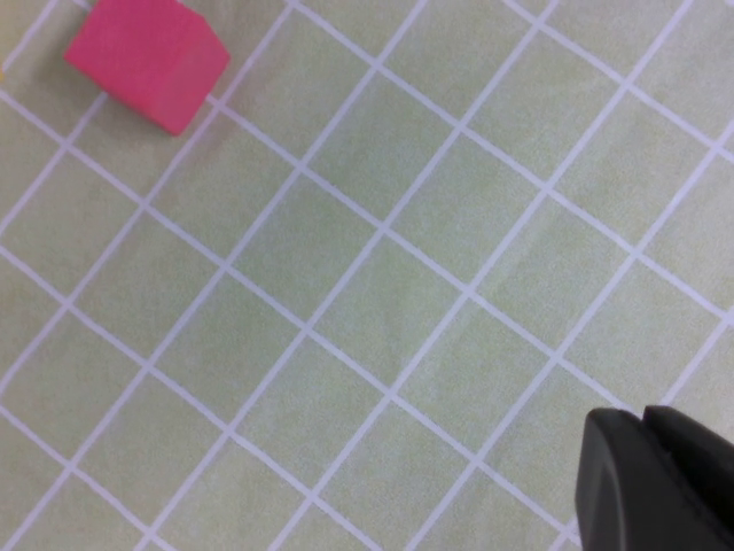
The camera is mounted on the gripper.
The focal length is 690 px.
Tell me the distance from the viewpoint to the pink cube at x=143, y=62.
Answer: 23.1 centimetres from the camera.
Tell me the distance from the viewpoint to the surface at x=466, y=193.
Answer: 25.5 centimetres from the camera.
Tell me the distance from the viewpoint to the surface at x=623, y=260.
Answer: 24.9 centimetres from the camera.
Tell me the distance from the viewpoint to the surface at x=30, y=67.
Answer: 27.2 centimetres from the camera.
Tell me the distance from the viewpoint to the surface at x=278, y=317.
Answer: 25.9 centimetres from the camera.
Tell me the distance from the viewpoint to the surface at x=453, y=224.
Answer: 25.5 centimetres from the camera.
